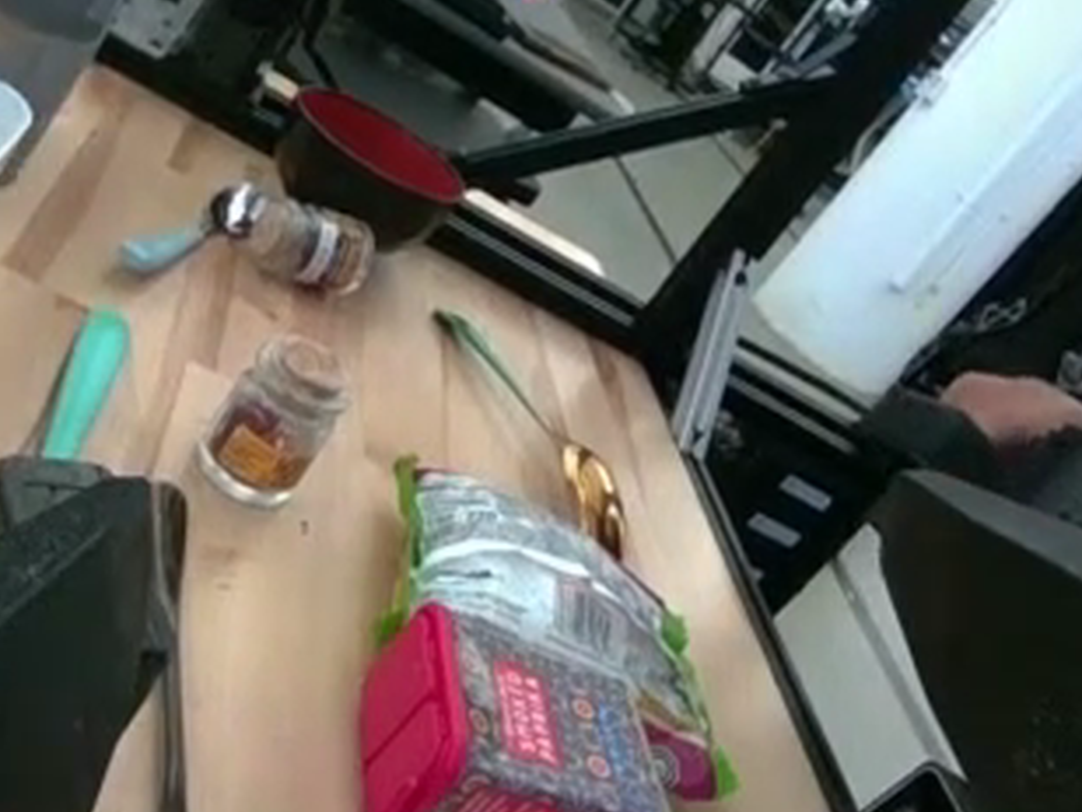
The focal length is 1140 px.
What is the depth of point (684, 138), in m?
0.775
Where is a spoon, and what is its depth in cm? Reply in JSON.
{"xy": [148, 253], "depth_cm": 52.5}
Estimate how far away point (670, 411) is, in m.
0.785
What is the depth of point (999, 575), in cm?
8.8
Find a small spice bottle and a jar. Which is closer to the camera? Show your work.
Small spice bottle: pixel (264, 435), depth ~ 42.2 cm
Jar: pixel (313, 246), depth ~ 59.8 cm
Compare the depths: 42.2 < 59.8
Closer to the camera: small spice bottle
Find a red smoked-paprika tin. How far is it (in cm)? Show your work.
Location: (516, 789)
Edge pixels: (362, 712), (667, 803)
Span in pixels = sqrt((667 - 362)**2 + (803 - 712)**2) = 318 px
Real span ~ 9.8 cm
Depth = focal length * real span / span in pixels = 1140 * 9.8 / 318 = 35.1 cm
